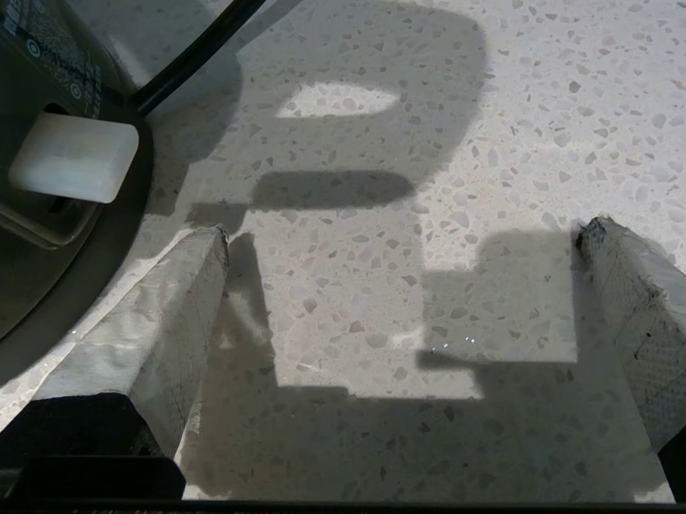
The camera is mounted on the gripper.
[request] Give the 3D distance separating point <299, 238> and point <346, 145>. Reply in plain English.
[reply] A string stretched from point <299, 238> to point <346, 145> would measure 3.6 centimetres.
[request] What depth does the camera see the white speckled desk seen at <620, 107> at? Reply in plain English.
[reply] The distance between the camera and the white speckled desk seen at <620, 107> comes out to 14.7 centimetres.
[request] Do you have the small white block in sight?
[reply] Yes.
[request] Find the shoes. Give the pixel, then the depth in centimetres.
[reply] No shoes in view, so I can't say.
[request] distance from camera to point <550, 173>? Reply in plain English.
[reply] The range from the camera to point <550, 173> is 14.1 centimetres.
